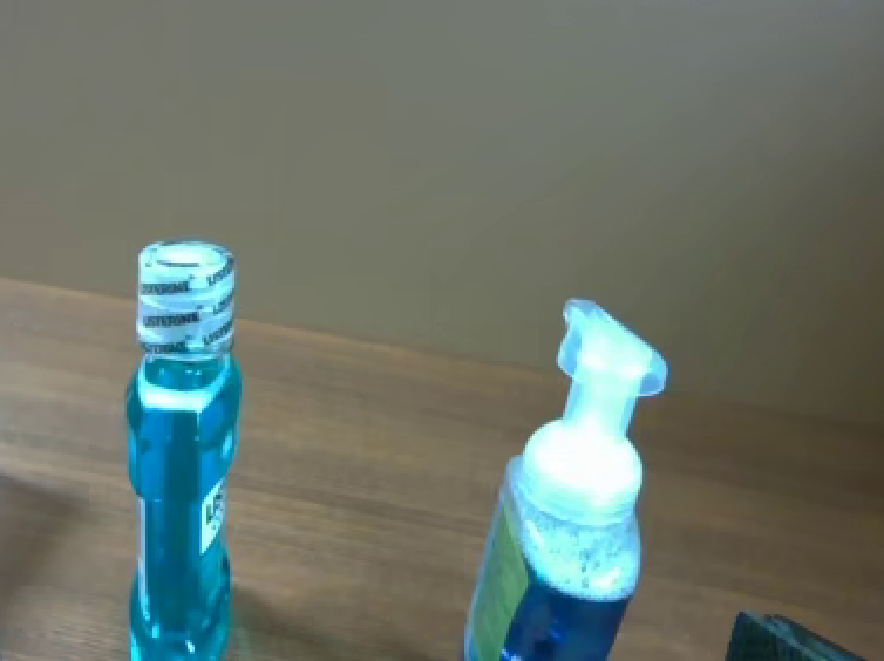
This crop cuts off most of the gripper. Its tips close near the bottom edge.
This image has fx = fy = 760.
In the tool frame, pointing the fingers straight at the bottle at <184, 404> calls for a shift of 0.064 metres to the left and 0.040 metres down.
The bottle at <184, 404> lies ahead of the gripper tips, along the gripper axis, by 0.143 metres.
